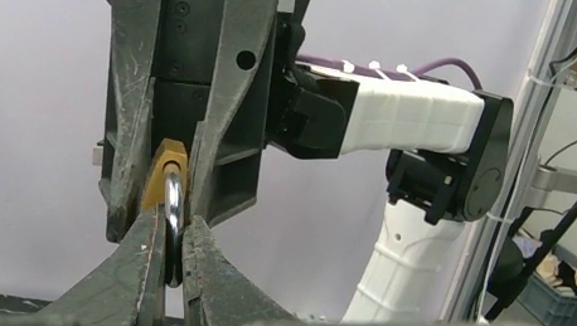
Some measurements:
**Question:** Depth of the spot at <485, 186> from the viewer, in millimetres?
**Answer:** roughly 552 mm

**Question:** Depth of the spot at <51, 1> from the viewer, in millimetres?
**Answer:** roughly 705 mm

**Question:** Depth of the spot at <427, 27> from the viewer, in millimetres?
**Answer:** roughly 806 mm

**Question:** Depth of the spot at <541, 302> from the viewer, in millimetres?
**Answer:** roughly 2682 mm

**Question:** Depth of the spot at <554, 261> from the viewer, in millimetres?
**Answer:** roughly 2829 mm

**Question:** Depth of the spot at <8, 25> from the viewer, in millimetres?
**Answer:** roughly 706 mm

